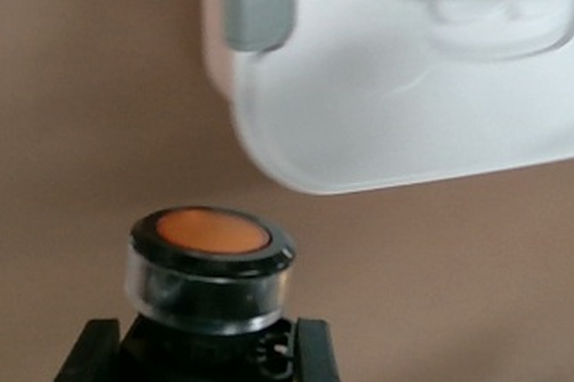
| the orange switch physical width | 33 millimeters |
